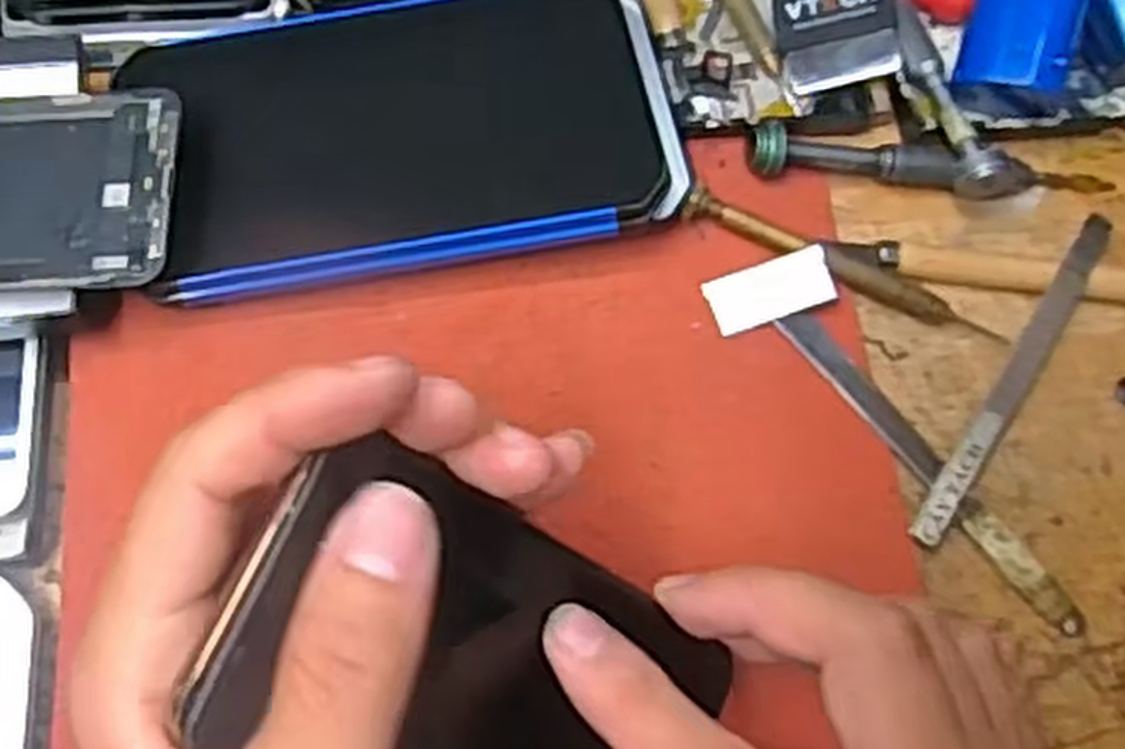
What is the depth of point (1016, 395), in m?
0.377
